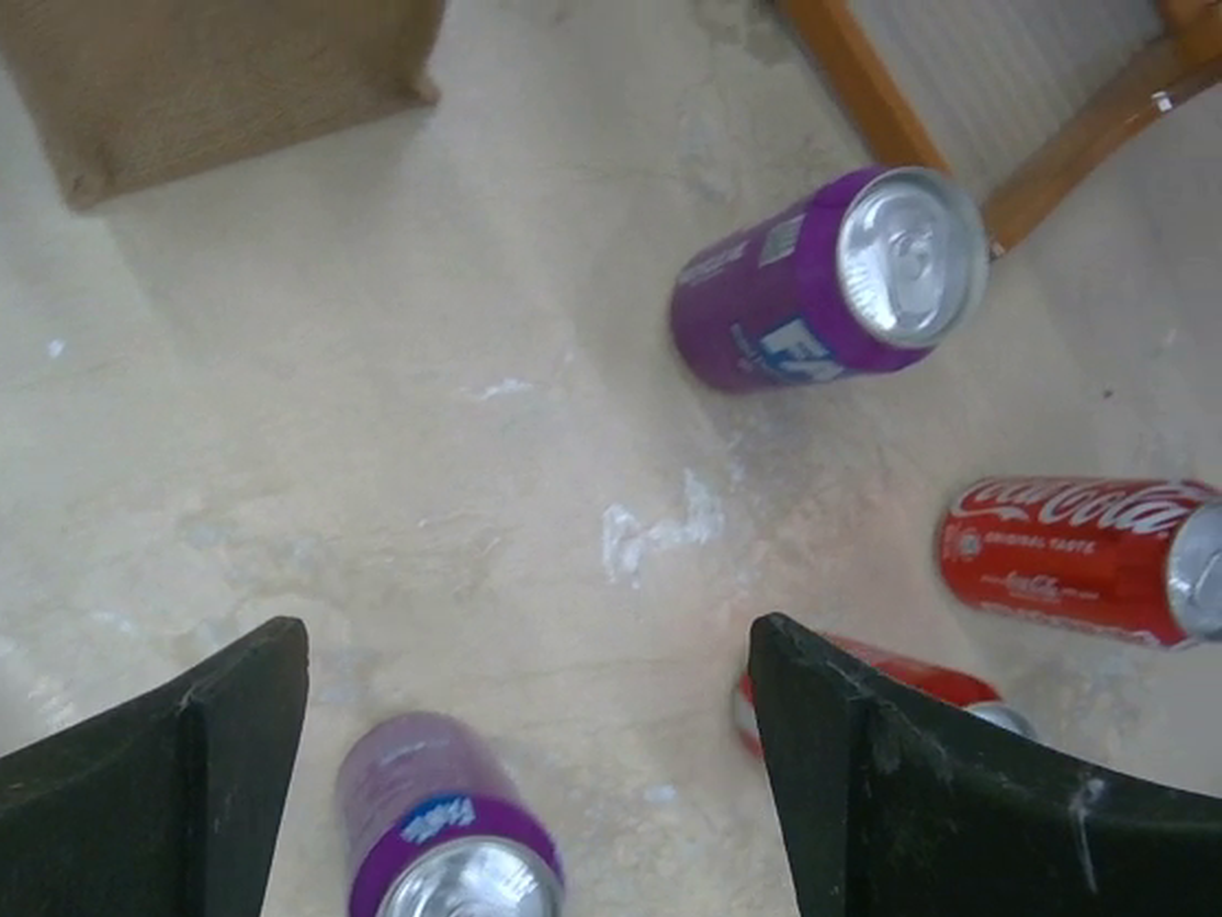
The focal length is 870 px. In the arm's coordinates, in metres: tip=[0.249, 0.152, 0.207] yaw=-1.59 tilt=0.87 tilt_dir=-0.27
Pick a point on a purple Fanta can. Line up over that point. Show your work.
Purple Fanta can: pixel (843, 286)
Going straight down, the gripper lands at: (392, 550)
Offset right in the image ≈ 0.121 m
Offset up in the image ≈ 0.084 m
Image right, in the arm's axes = (cos(yaw), sin(yaw)) = (cos(-1.59), sin(-1.59)) = (-0.019, -1.000)
Image up, in the arm's axes = (-sin(yaw), cos(yaw)) = (1.000, -0.019)
Move = offset right * image right + offset up * image up = 0.121 * (-0.019, -1.000) + 0.084 * (1.000, -0.019) = (0.082, -0.123) m
Target = tip + move = (0.249, 0.152) + (0.082, -0.123) = (0.331, 0.029) m
Distance to move = sqrt(0.082^2 + (-0.123)^2) = 0.148 m
Lined up before moving (within 0.02 m)? 0.148 >= 0.02, so no
